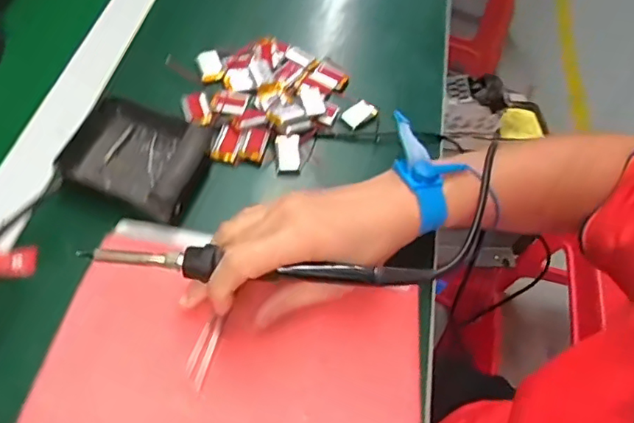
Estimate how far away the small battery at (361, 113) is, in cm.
48.5
